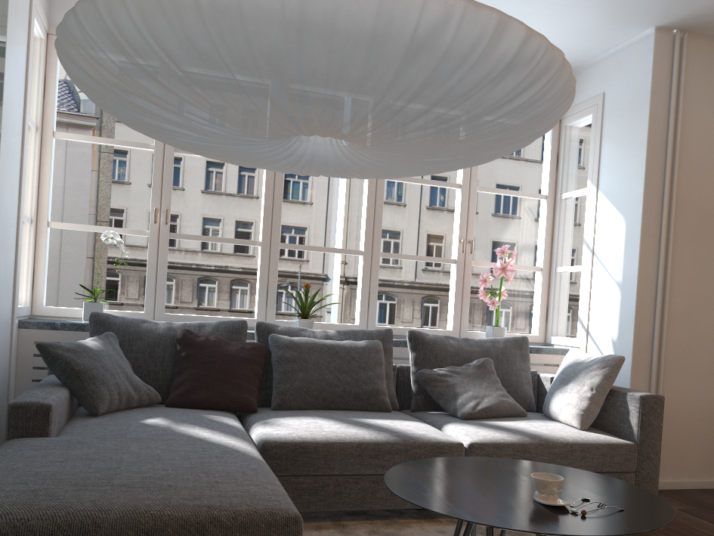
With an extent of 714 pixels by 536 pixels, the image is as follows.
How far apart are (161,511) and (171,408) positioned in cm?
154

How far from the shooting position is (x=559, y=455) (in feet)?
10.4

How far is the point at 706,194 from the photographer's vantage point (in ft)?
13.7

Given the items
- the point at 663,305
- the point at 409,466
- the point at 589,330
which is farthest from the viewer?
the point at 589,330

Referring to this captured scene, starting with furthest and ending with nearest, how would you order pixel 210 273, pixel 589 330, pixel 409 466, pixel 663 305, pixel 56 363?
pixel 210 273 → pixel 589 330 → pixel 663 305 → pixel 56 363 → pixel 409 466

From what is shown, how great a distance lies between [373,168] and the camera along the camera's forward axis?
2220 millimetres

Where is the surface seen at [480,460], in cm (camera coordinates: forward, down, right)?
(235, 69, 44)

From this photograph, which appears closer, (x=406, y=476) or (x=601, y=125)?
(x=406, y=476)

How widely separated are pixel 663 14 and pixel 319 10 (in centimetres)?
329

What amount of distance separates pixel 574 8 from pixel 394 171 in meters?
2.36

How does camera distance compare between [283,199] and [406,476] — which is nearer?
[406,476]

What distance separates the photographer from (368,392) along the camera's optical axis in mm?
3564

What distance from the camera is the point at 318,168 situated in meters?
2.29

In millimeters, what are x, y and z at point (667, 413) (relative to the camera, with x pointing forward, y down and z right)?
(4039, 897, 1915)

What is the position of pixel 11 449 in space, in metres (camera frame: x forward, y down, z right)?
(2.25, 0.62, -1.18)

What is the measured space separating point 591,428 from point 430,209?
170 feet

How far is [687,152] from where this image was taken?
414 centimetres

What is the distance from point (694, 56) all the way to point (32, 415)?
4.13 m

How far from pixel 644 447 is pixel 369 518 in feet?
4.75

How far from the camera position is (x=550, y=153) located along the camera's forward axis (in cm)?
496

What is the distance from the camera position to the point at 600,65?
4601 millimetres

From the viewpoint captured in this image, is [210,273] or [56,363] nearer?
[56,363]

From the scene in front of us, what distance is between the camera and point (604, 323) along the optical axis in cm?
427
